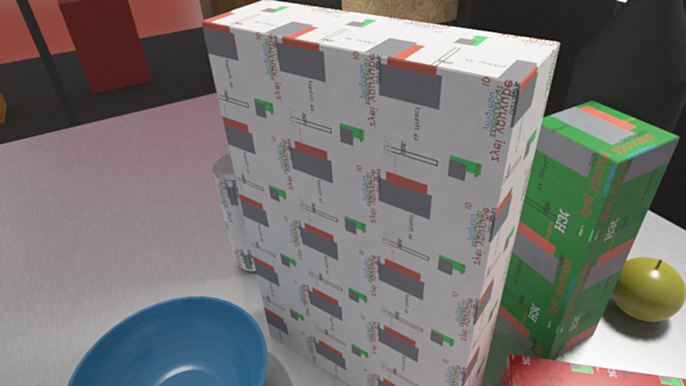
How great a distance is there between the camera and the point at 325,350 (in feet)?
1.328

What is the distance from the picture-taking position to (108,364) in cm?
40.5

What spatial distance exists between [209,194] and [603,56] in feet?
1.659

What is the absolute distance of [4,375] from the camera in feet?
1.431

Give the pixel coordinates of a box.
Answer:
(579, 223)

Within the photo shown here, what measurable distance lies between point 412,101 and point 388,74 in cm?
1.7

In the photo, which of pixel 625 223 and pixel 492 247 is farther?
pixel 625 223

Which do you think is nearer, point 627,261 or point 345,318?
point 345,318

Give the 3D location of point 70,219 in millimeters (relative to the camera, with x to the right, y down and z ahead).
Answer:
(-370, 36, 627)

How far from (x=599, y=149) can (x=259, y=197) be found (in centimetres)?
23.7

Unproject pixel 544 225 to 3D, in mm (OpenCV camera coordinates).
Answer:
(160, 26, 366)

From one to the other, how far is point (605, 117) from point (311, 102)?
226 mm

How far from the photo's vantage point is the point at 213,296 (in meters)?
0.505

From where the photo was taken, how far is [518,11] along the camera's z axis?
1.389 feet

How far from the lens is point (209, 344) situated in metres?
0.438

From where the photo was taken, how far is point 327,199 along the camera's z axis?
29.7 centimetres

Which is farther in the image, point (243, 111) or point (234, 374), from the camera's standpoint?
point (234, 374)

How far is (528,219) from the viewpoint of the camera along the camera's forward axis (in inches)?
14.98
